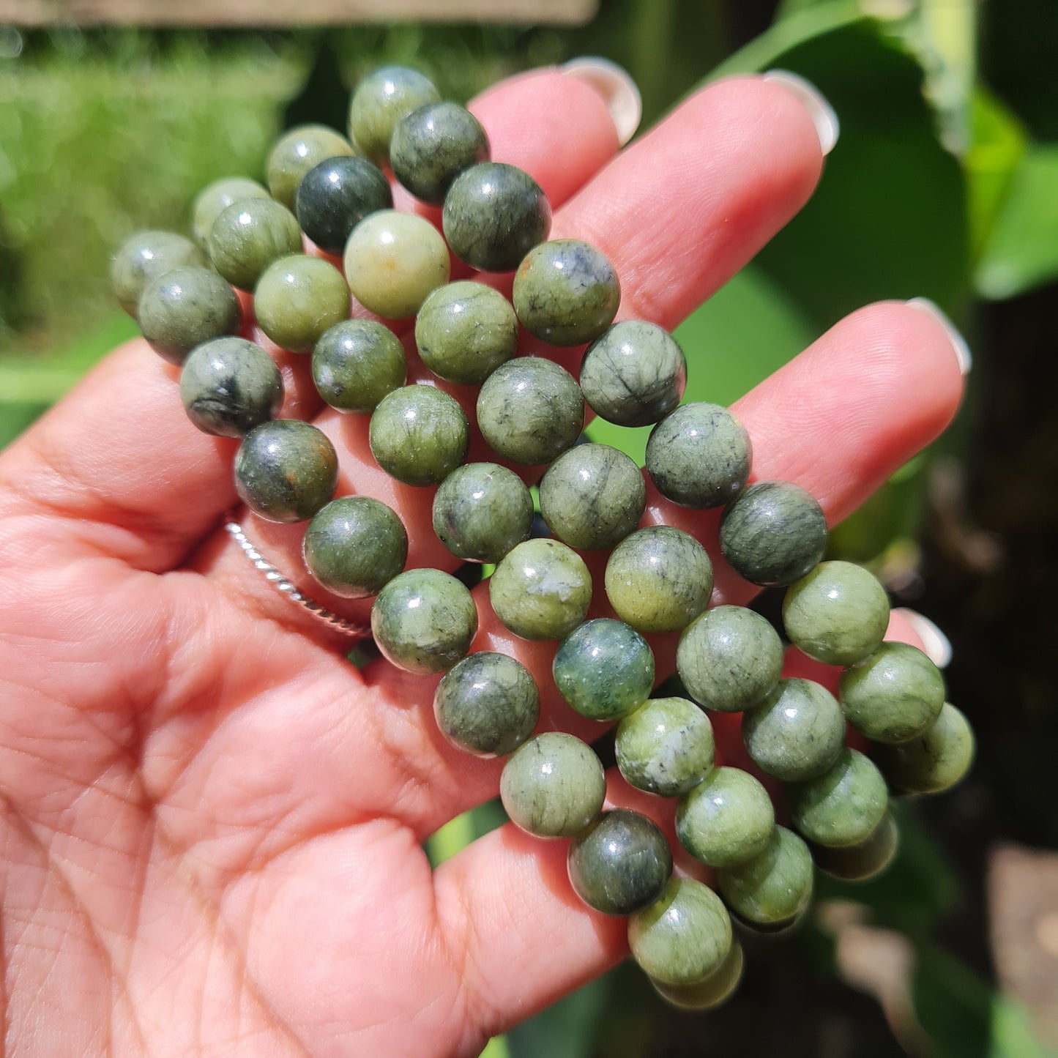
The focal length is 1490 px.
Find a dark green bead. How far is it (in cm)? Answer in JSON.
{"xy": [494, 216], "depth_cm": 14.3}
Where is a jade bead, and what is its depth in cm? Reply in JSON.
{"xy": [620, 862], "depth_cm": 13.5}
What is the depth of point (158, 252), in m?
0.154
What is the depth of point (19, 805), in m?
0.142
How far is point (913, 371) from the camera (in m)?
0.146
